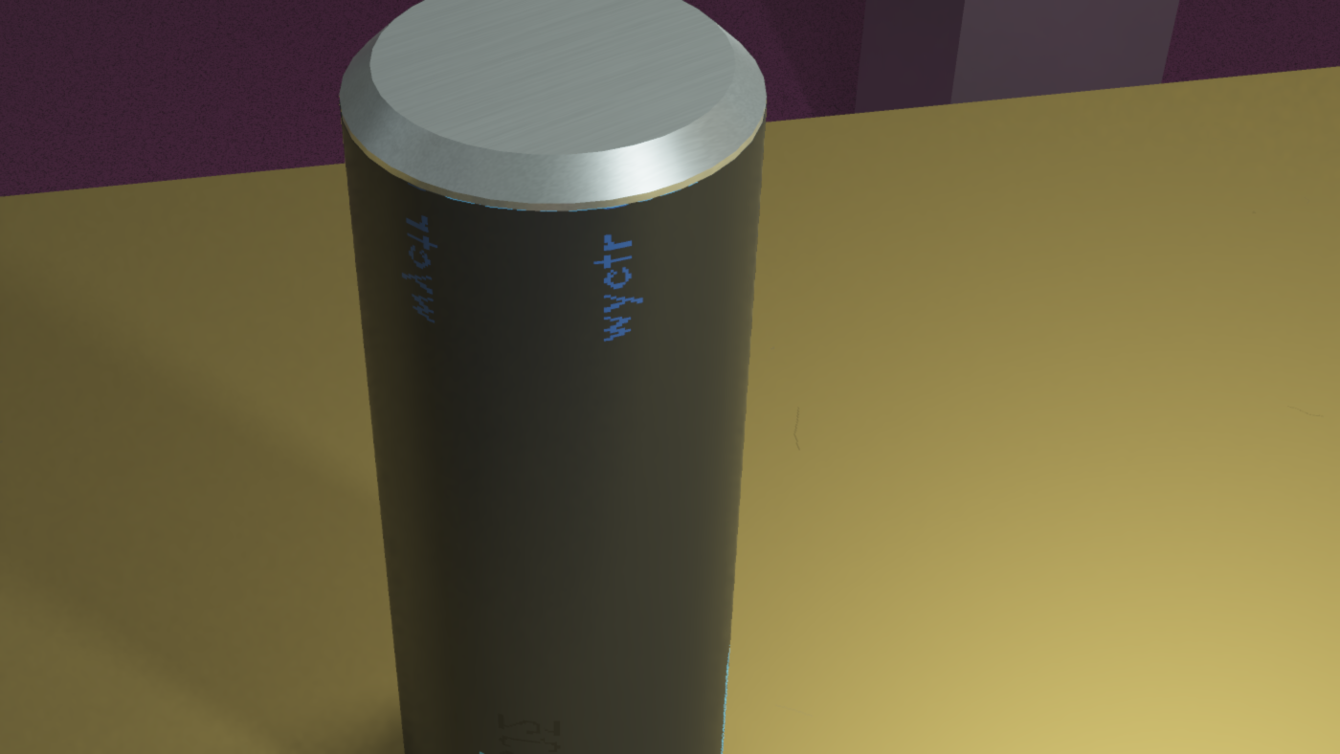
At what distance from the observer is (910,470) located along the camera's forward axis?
0.370m

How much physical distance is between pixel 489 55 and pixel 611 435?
50 millimetres

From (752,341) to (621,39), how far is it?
17.7cm

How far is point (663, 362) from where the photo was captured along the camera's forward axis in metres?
0.228

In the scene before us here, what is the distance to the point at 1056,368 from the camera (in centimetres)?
39.7

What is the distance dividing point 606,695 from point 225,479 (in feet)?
0.427

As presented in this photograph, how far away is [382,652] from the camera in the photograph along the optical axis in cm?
32.9

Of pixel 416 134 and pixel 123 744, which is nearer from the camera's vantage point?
pixel 416 134

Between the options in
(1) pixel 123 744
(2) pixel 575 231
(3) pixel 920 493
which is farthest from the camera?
(3) pixel 920 493

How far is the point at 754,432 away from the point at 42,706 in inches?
5.79

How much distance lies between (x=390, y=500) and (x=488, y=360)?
1.58 inches

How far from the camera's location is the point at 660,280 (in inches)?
8.66

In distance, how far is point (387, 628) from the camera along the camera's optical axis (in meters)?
0.333

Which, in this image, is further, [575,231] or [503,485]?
[503,485]

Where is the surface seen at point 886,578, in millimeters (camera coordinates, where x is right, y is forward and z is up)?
(41, 346, -38)

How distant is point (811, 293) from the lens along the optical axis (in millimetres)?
416

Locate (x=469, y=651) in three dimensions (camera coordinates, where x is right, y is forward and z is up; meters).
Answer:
(-0.028, 0.259, -0.039)

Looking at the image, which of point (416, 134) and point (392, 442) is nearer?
point (416, 134)

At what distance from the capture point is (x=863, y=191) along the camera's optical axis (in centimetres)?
45.0

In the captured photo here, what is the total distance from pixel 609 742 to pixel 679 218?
0.090 m

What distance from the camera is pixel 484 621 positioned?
25.4cm

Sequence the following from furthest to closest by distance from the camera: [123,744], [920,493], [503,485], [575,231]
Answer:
[920,493] > [123,744] > [503,485] > [575,231]

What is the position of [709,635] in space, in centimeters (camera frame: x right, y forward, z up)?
(0.6, 27.1, -3.8)
